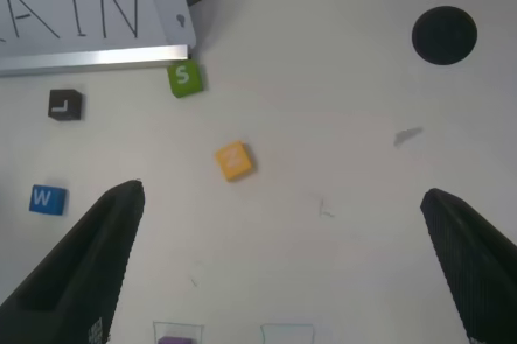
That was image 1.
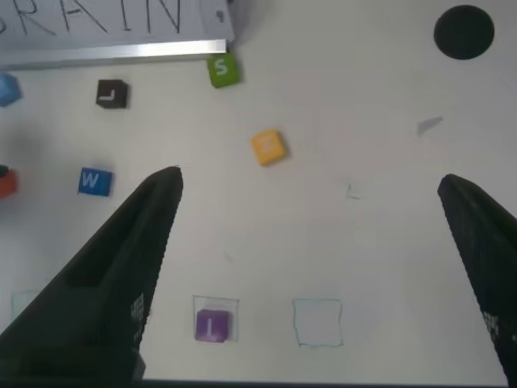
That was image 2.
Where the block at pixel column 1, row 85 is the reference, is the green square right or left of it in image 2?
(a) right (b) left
a
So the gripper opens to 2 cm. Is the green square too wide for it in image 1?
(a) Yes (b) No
a
